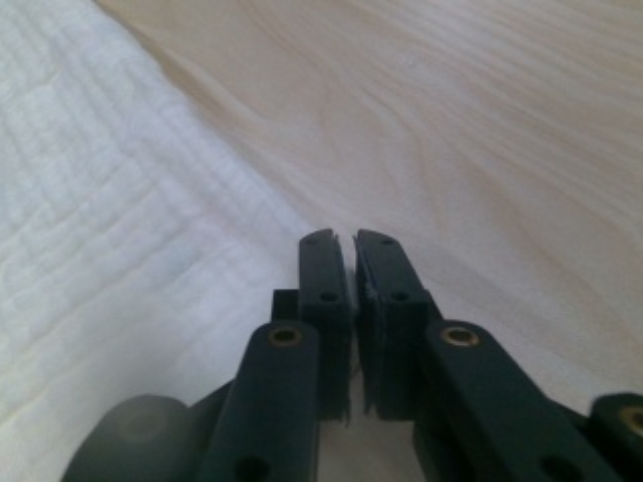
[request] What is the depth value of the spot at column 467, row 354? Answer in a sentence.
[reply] From where the picture was taken, the spot at column 467, row 354 is about 6 cm away.
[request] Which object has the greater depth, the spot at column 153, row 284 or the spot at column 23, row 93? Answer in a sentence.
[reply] Looking at the spot at column 153, row 284 and the spot at column 23, row 93, the one further back is the spot at column 23, row 93.
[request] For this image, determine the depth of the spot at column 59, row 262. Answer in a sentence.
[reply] The camera sees the spot at column 59, row 262 at a depth of 11 cm.
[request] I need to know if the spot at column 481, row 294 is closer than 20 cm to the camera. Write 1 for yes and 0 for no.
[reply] 1
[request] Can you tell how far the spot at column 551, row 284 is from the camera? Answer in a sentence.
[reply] From the viewpoint of this photo, the spot at column 551, row 284 is 11 cm away.
